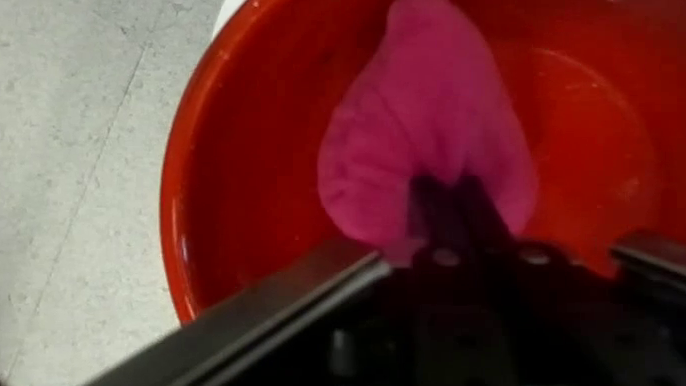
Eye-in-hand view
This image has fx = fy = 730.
The actual distance between pixel [64, 110] and pixel [125, 23] is close to 13.0 cm.
Along the camera's viewing axis, pixel [395, 264] is 13.3 cm out.
Pixel [117, 252] has a depth from the camera of 84.8 cm.
As far as I can tell, pixel [125, 23] is 76.1 cm from the camera.
